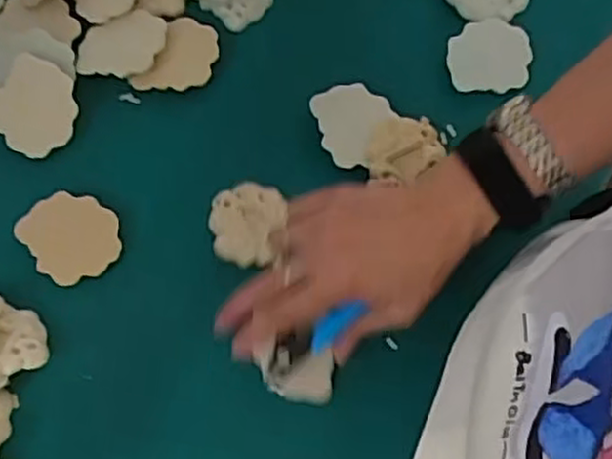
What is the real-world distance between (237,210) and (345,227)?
0.303 ft

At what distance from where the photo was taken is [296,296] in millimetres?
443

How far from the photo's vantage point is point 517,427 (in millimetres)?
276

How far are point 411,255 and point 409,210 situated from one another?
2.6 centimetres

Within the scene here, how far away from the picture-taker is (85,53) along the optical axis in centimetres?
51.9

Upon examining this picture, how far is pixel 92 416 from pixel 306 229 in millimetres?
175

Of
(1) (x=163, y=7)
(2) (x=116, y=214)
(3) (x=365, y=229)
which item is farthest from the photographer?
(1) (x=163, y=7)

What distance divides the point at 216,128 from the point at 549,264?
281mm

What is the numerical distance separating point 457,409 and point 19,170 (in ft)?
1.051

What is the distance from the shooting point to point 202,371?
0.470 meters

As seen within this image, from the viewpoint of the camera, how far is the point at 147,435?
45.2 centimetres

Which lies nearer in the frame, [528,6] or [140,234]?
[140,234]

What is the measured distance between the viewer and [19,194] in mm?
487

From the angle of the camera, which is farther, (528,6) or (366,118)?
(528,6)

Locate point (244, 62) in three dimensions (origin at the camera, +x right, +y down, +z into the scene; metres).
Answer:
(-0.044, -0.120, 0.530)

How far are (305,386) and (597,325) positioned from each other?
232 mm

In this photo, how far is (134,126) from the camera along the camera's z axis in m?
0.512

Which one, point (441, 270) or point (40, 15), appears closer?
point (441, 270)

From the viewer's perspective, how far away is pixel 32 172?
0.492 m

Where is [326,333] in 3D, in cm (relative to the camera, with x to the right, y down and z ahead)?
(1.2, 6.3, 44.9)

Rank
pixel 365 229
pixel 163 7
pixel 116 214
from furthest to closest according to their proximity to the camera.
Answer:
1. pixel 163 7
2. pixel 116 214
3. pixel 365 229

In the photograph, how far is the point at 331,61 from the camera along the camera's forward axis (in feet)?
1.755

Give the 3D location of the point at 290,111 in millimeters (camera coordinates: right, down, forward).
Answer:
(-11, -83, 521)
